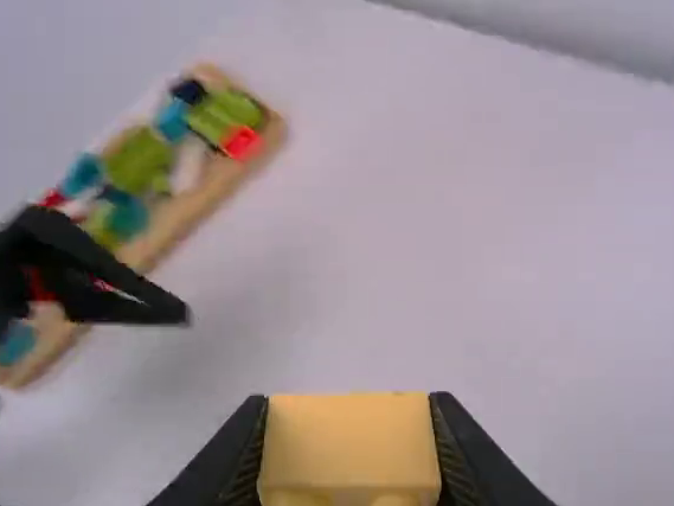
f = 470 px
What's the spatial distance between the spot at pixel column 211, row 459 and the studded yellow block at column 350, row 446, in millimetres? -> 25 millimetres
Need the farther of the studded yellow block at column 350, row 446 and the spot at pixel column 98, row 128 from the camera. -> the spot at pixel column 98, row 128
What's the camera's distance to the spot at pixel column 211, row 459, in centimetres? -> 7 centimetres
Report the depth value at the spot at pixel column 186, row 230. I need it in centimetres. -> 49 centimetres
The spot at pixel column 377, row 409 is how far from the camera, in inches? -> 3 inches
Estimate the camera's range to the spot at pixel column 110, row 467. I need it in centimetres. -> 36 centimetres
